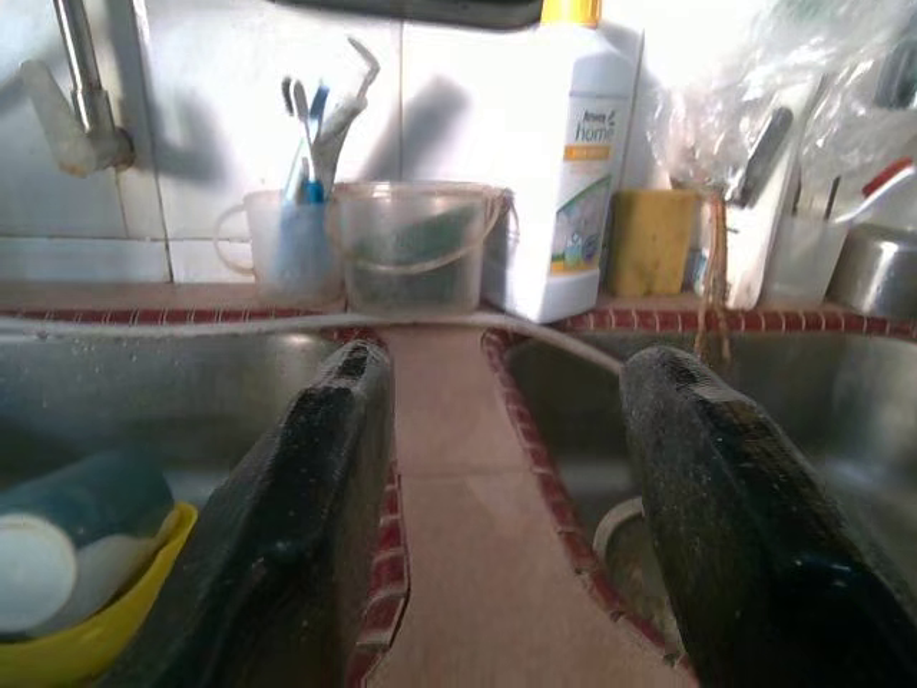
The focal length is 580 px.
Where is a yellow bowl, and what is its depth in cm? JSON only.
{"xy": [65, 658], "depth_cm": 29.3}
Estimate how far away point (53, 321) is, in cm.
39.4
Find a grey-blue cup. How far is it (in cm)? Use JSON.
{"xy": [80, 526], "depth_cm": 28.2}
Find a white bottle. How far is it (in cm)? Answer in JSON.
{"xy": [565, 139], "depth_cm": 37.2}
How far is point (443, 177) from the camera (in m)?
0.473
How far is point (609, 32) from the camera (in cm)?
44.5
